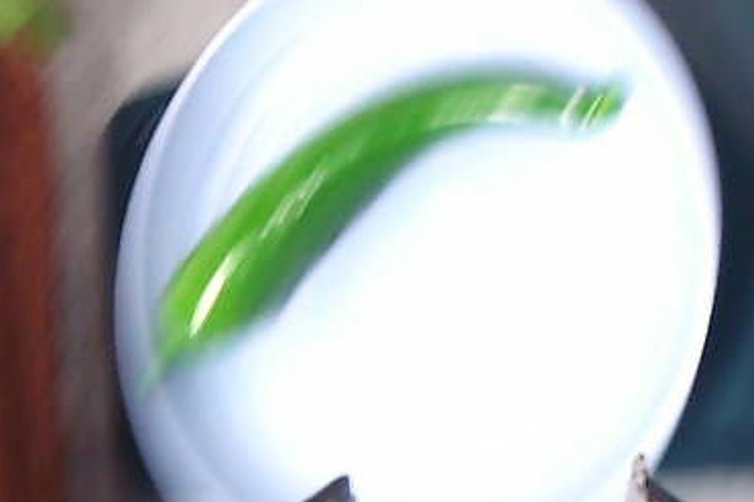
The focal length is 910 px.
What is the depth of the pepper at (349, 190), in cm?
28.5
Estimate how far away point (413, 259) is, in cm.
28.5
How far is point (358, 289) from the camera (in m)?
0.293
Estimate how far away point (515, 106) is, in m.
0.252
